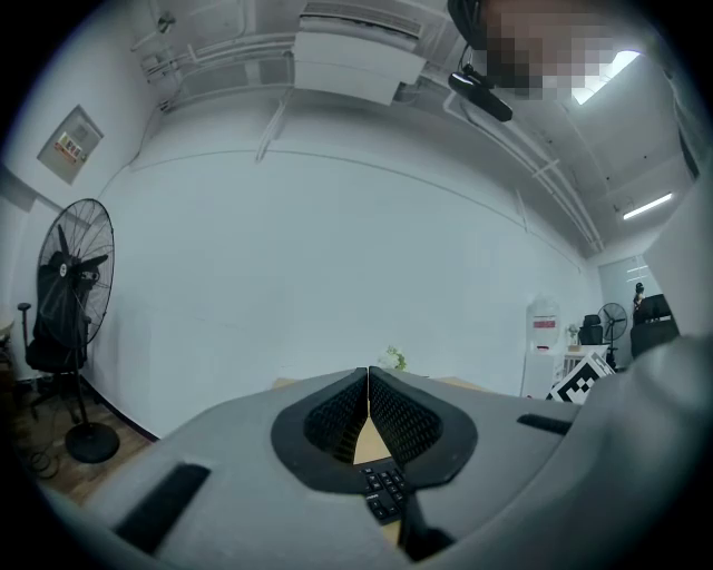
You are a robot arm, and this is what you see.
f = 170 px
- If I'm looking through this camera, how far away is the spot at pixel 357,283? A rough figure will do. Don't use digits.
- Eight hundred sixty-nine millimetres.
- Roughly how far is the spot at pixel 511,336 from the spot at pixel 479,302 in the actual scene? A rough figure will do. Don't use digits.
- Five hundred one millimetres.
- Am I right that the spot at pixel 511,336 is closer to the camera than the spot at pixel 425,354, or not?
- No.
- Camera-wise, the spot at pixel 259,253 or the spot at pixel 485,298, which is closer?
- The spot at pixel 259,253.
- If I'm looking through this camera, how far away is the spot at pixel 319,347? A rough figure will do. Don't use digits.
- Seven hundred sixty-eight millimetres.
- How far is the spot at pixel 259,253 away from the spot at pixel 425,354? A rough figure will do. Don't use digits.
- One thousand fifty-two millimetres.
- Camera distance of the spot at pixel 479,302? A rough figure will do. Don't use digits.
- One thousand twenty-eight millimetres.
